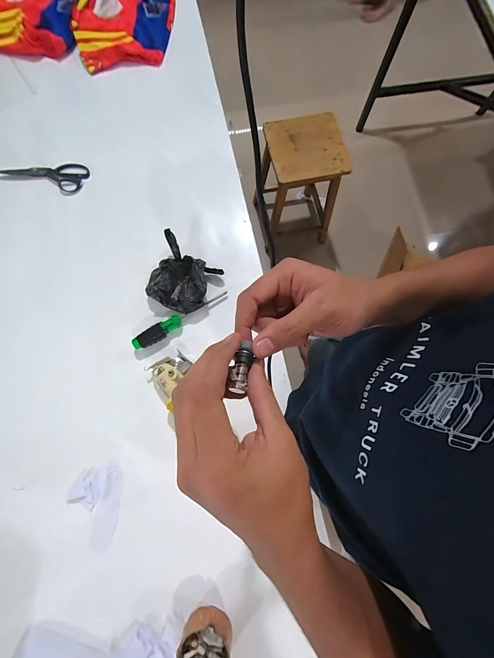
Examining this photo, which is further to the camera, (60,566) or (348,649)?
(60,566)

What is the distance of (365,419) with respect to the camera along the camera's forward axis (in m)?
0.305

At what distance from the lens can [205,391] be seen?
0.579 feet

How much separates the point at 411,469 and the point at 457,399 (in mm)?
71

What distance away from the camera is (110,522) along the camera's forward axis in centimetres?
54.3

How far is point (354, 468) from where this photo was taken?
0.295 meters

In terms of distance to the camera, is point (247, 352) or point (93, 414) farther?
point (93, 414)

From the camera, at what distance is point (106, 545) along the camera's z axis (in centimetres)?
53.3

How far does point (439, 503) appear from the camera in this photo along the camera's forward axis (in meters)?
0.233

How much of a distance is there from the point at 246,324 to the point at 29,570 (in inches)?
24.73

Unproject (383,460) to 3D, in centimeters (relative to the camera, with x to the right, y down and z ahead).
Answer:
(12.4, 12.0, 26.8)

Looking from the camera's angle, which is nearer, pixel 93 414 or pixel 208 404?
pixel 208 404

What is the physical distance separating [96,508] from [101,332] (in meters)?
0.349

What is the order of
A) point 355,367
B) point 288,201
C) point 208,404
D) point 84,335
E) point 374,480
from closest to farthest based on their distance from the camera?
point 208,404
point 374,480
point 355,367
point 84,335
point 288,201

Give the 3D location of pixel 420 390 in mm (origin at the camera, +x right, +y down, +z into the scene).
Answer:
(161, 58, 273)

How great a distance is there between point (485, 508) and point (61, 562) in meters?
0.651

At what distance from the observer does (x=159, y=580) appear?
52.3 cm

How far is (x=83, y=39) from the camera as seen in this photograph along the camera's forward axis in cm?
80.6

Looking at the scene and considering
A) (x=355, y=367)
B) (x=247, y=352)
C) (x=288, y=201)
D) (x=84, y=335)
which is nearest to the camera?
(x=247, y=352)

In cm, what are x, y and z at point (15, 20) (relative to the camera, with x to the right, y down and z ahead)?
(-63.6, -84.7, 80.9)

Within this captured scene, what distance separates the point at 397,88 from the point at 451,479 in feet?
6.402

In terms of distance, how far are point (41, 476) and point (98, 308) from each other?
1.158 ft

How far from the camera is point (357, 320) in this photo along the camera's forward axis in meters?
0.259
